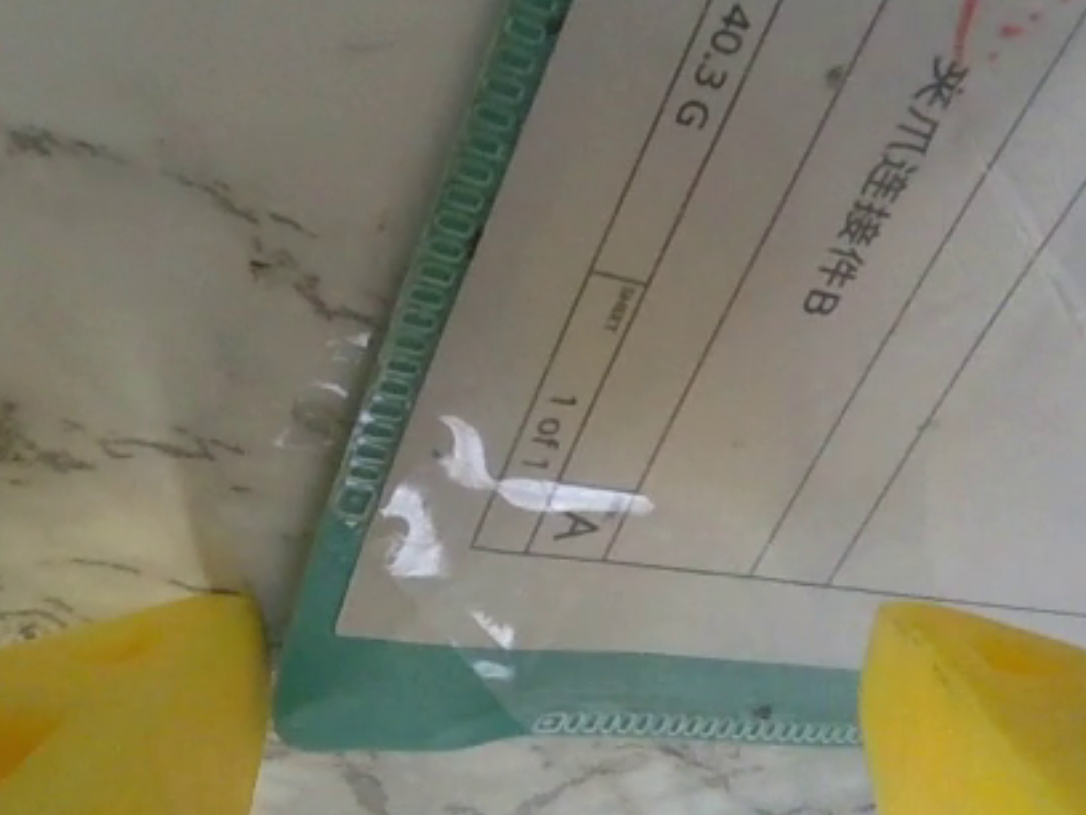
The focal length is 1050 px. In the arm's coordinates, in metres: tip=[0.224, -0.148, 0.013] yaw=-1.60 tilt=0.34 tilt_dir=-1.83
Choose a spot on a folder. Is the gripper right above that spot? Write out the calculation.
Folder: pixel (405, 688)
Going straight down, the gripper lands at: (551, 614)
Offset right in the image ≈ -0.015 m
Offset up in the image ≈ -0.005 m
Image right, in the arm's axes = (cos(yaw), sin(yaw)) = (cos(-1.60), sin(-1.60)) = (-0.029, -1.000)
Image up, in the arm's axes = (-sin(yaw), cos(yaw)) = (1.000, -0.029)
Move = offset right * image right + offset up * image up = -0.015 * (-0.029, -1.000) + (-0.005) * (1.000, -0.029) = (-0.005, 0.015) m
New position = tip + move = (0.224, -0.148) + (-0.005, 0.015) = (0.219, -0.133) m
Length of the move = sqrt((-0.005)^2 + 0.015^2) = 0.016 m
Lined up (within 0.02 m)? 0.016 < 0.02, so yes
